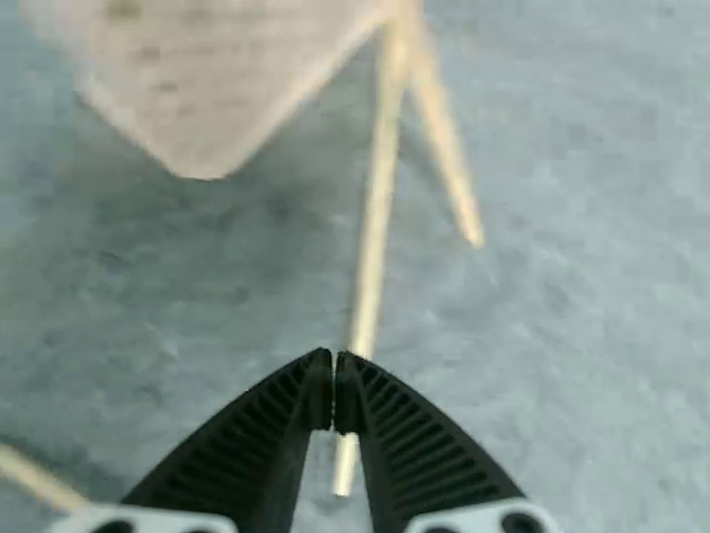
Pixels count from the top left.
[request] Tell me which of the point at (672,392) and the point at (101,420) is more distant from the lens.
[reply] the point at (672,392)
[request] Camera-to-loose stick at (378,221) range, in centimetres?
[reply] about 19.9 centimetres
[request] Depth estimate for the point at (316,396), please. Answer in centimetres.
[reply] about 11.3 centimetres
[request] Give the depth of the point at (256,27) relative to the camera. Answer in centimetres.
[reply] about 20.4 centimetres
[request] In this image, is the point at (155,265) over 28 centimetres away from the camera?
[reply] no
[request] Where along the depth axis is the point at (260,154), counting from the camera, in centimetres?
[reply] about 19.6 centimetres
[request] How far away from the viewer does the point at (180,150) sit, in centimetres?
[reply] about 19.2 centimetres
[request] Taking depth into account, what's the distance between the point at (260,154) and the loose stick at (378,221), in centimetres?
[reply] about 5.3 centimetres
